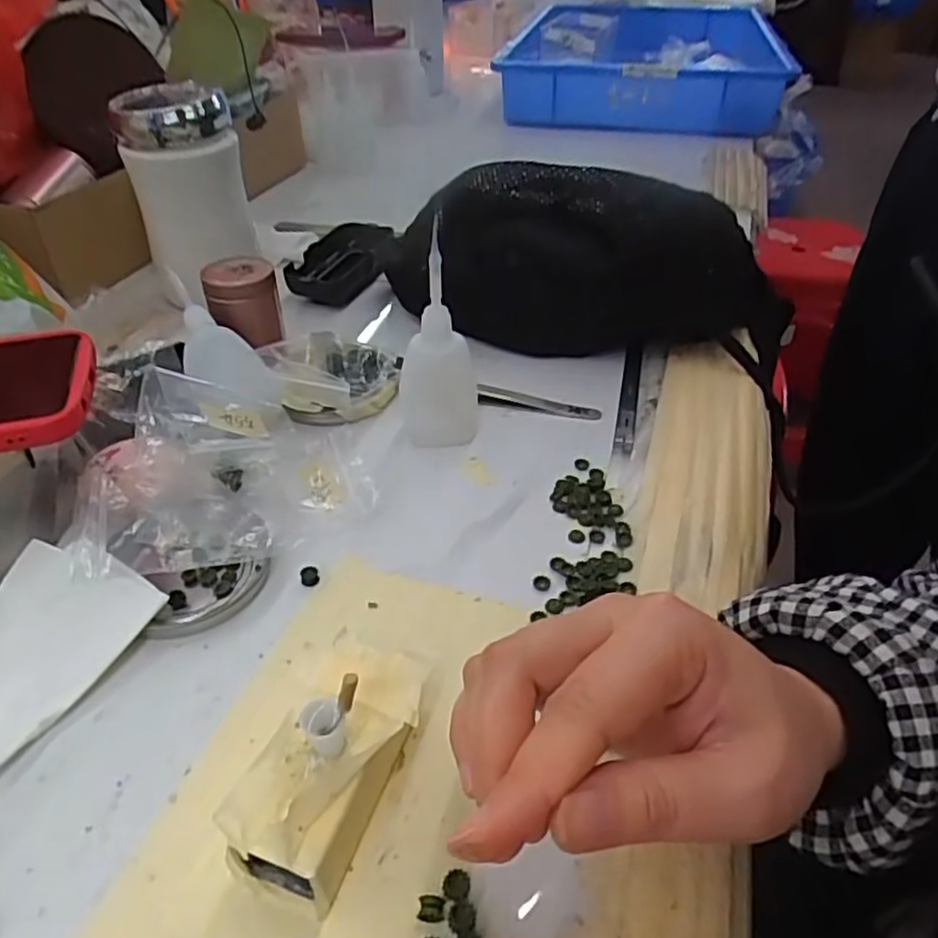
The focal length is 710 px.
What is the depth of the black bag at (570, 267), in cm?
49.6
